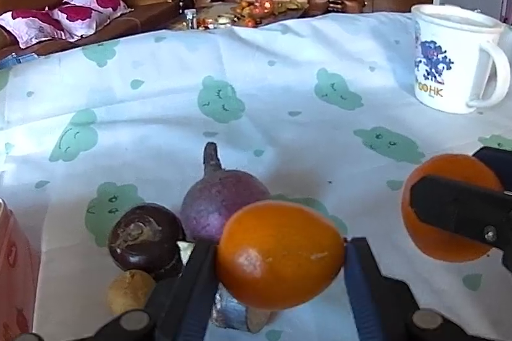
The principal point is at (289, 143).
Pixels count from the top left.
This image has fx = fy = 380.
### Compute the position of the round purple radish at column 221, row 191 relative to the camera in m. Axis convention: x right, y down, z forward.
[-0.030, 0.020, 0.187]

